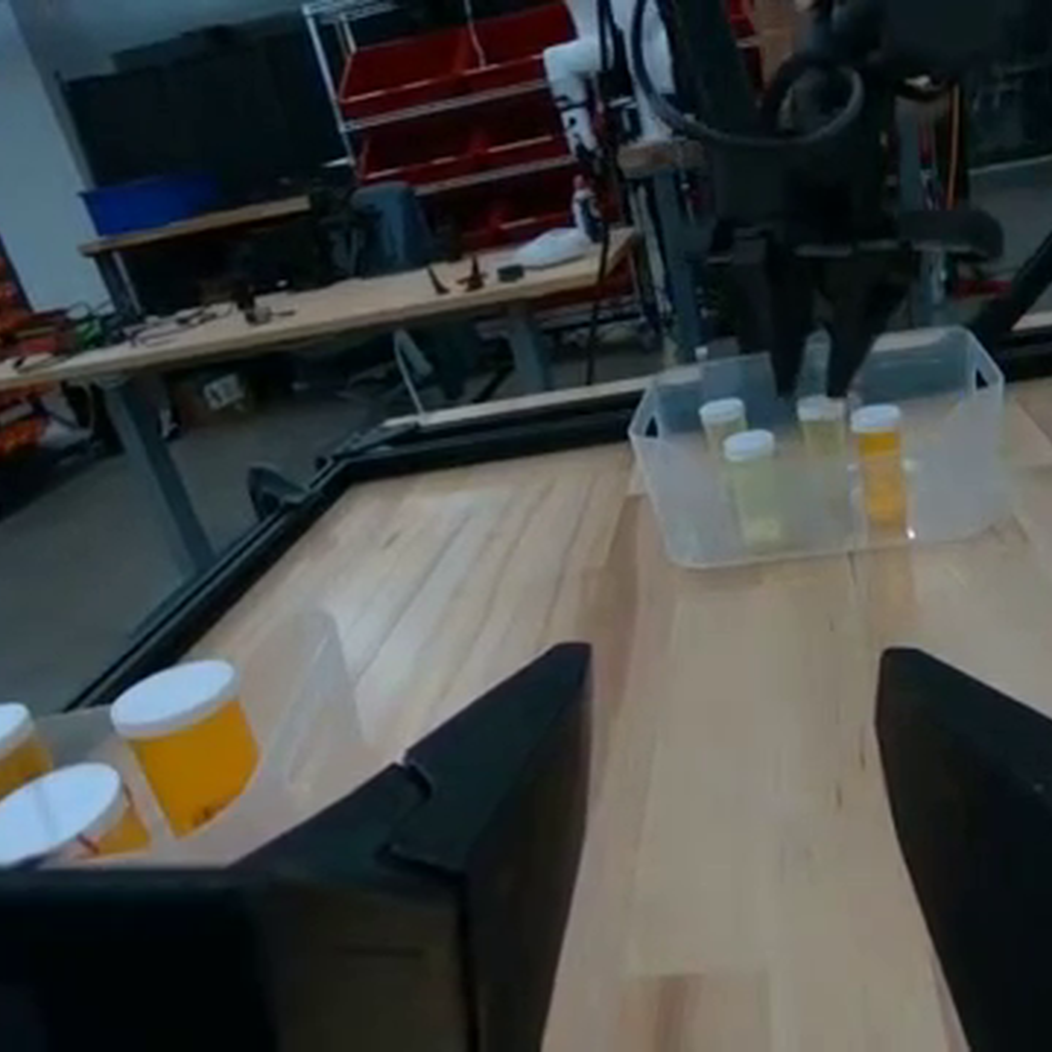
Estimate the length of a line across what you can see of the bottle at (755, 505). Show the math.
True size ≈ 6.6 cm
Endpoints: (746, 431), (760, 547)
Size in the image = √((760 - 746)² + (547 - 431)²) = 117 px
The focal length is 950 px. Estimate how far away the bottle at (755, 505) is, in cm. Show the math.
Distance = focal length × true size / size in the image = 950 × 6.6 / 117 = 53.6 cm
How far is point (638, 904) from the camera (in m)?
0.316
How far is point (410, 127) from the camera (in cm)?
328.6
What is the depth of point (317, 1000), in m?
0.039
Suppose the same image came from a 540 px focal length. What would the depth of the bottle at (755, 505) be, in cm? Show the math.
Distance = focal length × true size / size in the image = 540 × 6.6 / 117 = 30.5 cm
